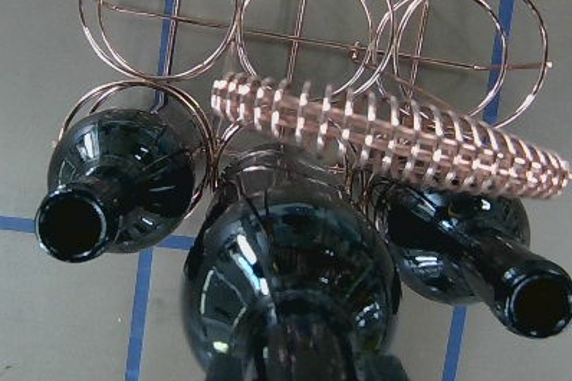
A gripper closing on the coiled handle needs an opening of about 1.8 cm.
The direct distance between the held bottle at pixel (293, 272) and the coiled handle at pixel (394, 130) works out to 5.8 cm.
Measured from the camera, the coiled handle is 15.7 cm away.
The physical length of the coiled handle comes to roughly 9.3 cm.
